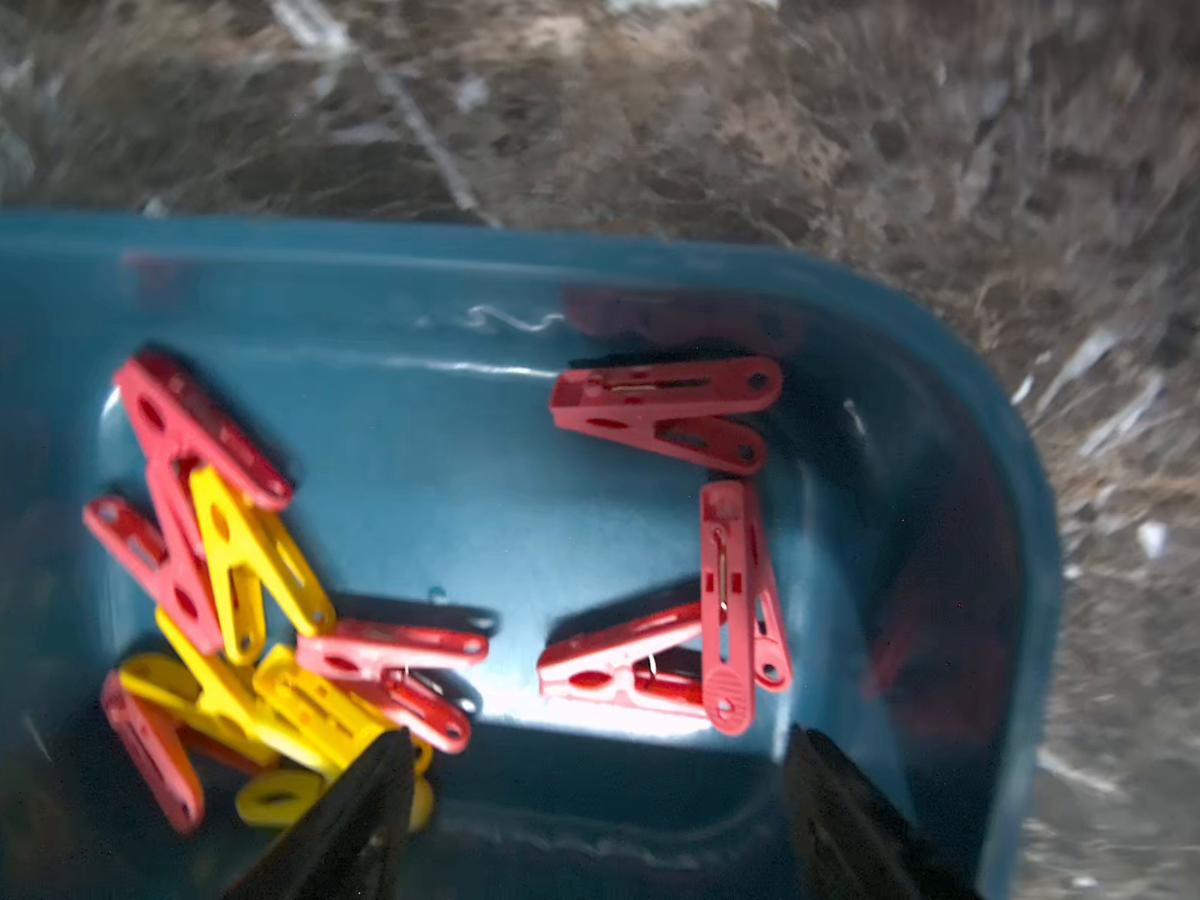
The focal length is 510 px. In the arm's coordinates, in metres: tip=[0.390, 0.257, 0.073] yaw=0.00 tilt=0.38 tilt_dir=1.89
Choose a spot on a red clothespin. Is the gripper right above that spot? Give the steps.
Red clothespin: pixel (650, 407)
Going straight down, the gripper lands at: (617, 645)
Offset right in the image ≈ 0.007 m
Offset up in the image ≈ 0.060 m
Image right, in the arm's axes = (cos(yaw), sin(yaw)) = (cos(0.00), sin(0.00)) = (1.000, 0.000)
Image up, in the arm's axes = (-sin(yaw), cos(yaw)) = (0.000, 1.000)
Move = offset right · image right + offset up · image up = 0.007 · (1.000, 0.000) + 0.060 · (0.000, 1.000) = (0.007, 0.060) m
Target = tip + move = (0.390, 0.257) + (0.007, 0.060) = (0.397, 0.317) m
Distance to move = √(0.007² + 0.060²) = 0.060 m
Lined up (within 0.02 m)? 0.060 ≥ 0.02, so no
